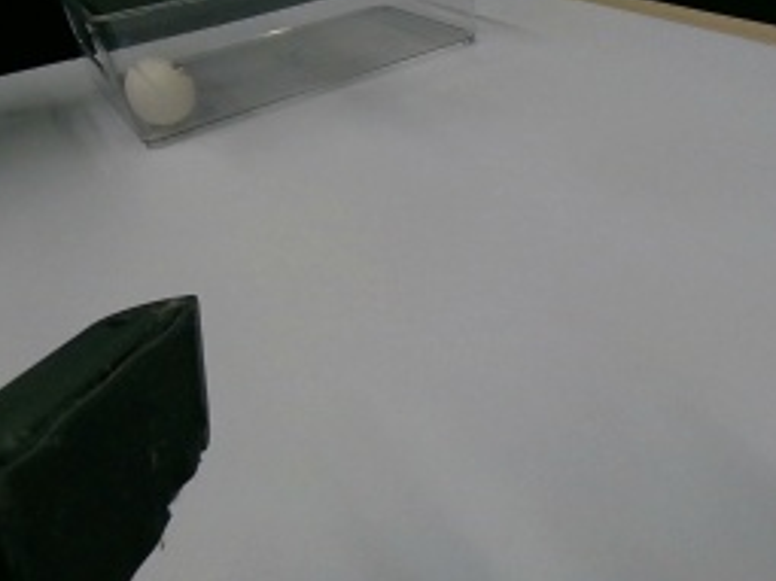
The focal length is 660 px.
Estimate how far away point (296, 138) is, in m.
0.393
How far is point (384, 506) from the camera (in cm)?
18.4
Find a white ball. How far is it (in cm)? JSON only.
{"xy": [159, 83], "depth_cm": 38.7}
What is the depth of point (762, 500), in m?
0.173
